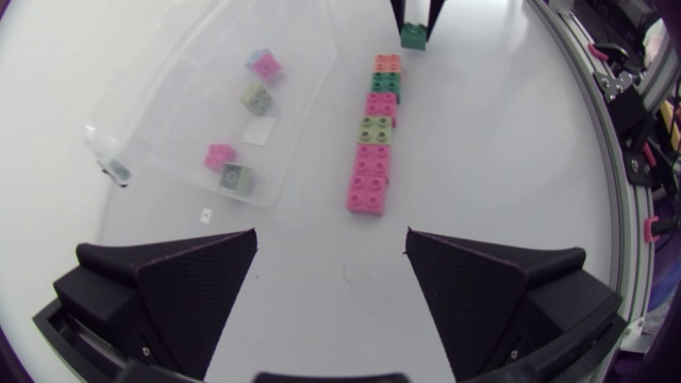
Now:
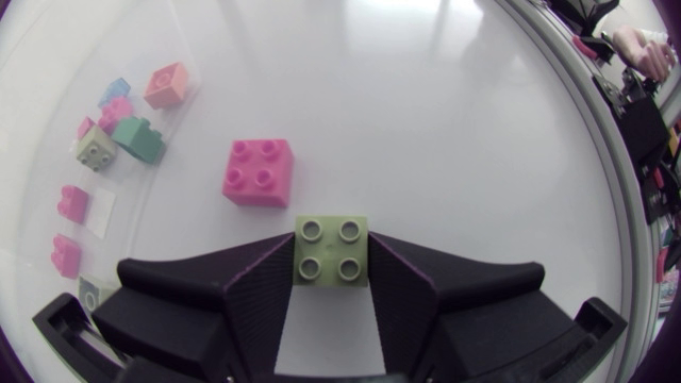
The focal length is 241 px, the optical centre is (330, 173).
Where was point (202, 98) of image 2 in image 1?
[338, 69]
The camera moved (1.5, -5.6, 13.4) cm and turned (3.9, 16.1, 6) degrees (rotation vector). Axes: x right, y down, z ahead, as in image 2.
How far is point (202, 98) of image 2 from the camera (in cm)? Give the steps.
Match in image 1: (338, 69)
Lens distortion: too large to triangulate
Depth by eye ≈ 16.9 cm
